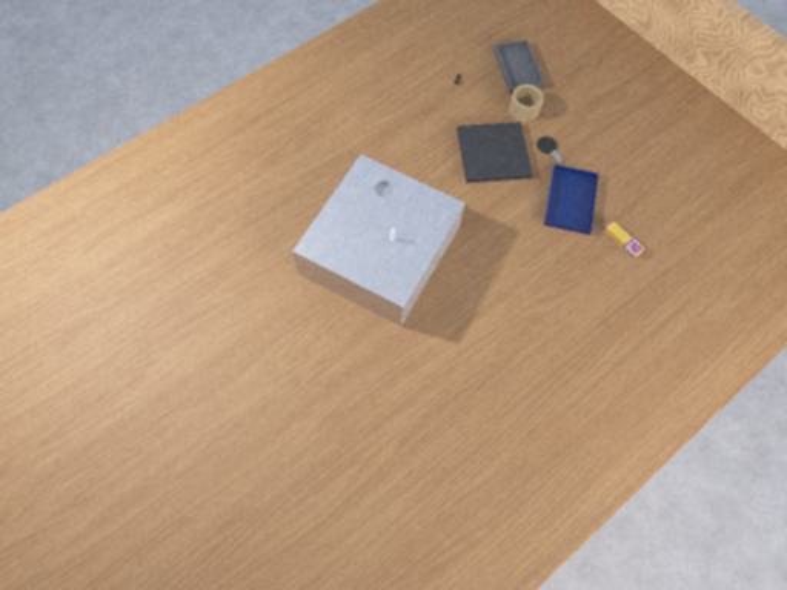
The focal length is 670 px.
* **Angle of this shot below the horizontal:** 65 degrees
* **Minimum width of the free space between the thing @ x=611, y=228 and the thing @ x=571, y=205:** 15 mm
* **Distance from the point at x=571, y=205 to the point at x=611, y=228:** 60 mm
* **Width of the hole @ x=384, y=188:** 24 mm
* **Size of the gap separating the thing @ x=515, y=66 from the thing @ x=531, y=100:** 8 mm
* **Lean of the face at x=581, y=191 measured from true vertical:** 90 degrees
